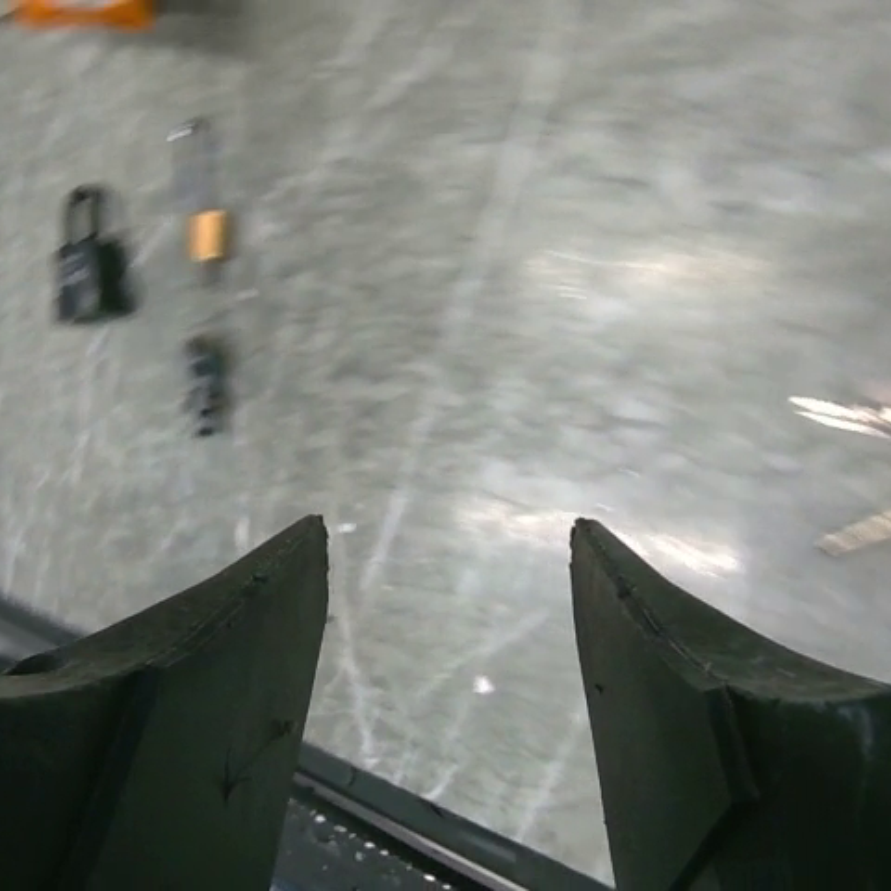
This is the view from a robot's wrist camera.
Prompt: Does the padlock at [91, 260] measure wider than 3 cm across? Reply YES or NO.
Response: YES.

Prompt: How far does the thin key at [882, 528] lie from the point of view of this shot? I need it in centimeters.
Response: Around 23.9 cm.

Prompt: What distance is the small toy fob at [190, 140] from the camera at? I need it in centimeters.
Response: The depth is 42.3 cm.

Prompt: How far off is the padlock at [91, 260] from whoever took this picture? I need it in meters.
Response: Close to 0.456 m.

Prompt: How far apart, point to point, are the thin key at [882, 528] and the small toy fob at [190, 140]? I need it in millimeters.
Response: Close to 407 mm.

